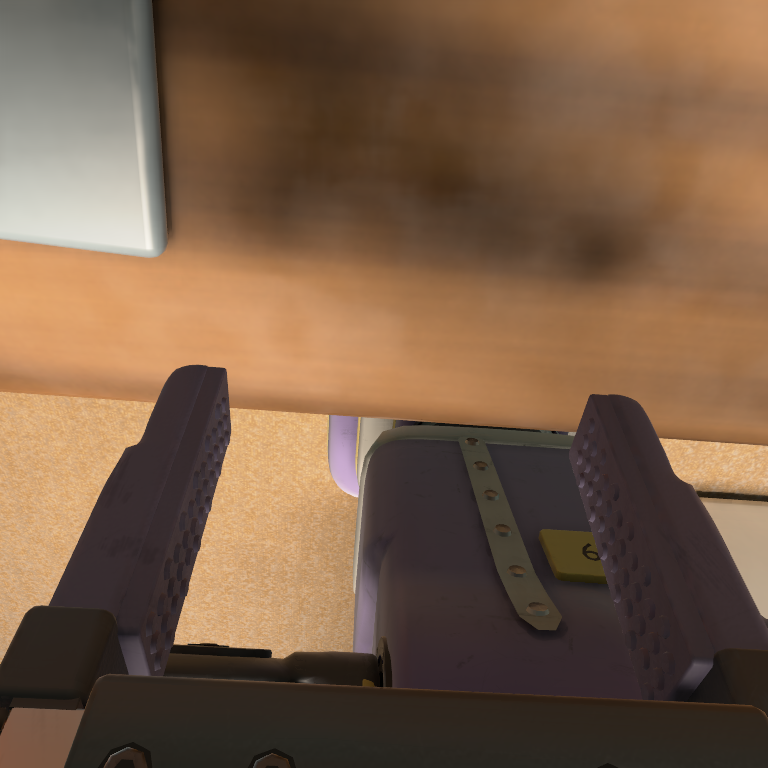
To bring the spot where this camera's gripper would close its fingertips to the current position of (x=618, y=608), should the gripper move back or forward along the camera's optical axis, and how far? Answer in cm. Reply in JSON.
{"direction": "back", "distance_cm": 2.3}

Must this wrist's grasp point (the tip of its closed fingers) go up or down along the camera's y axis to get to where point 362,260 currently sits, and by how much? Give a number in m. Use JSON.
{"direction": "up", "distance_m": 0.035}

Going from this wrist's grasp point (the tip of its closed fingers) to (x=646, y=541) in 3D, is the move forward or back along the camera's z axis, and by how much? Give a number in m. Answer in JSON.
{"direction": "back", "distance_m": 0.031}

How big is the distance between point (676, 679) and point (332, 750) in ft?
0.168

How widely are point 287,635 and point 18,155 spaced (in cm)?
176.9

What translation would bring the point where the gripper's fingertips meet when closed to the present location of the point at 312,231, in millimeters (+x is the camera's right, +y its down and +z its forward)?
(-21, -41, 24)

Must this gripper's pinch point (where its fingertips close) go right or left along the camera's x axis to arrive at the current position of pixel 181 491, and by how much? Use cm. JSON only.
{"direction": "left", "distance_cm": 3.5}

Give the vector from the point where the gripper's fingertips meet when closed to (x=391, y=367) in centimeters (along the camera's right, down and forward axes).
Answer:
(-0.2, -1.0, 4.8)

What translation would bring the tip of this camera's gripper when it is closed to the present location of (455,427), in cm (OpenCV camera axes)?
(4.7, 2.6, 34.2)

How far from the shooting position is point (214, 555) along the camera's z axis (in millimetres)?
1542

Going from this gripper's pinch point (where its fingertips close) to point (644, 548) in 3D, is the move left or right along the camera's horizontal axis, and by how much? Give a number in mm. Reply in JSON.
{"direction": "right", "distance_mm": 35}

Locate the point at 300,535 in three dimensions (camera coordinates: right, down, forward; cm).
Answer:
(-19.0, 34.5, 149.6)

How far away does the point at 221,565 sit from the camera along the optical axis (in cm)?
156.5

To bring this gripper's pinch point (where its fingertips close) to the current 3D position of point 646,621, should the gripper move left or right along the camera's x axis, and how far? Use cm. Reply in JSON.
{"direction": "right", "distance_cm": 3.4}

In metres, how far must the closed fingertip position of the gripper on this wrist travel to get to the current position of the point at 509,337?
0.054

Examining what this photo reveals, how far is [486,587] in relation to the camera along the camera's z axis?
0.297 metres

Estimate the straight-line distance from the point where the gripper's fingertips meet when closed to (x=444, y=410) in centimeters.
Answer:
6.0

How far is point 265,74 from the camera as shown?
0.438 feet

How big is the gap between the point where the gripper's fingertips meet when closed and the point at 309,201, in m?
0.055

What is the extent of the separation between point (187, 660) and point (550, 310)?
184mm
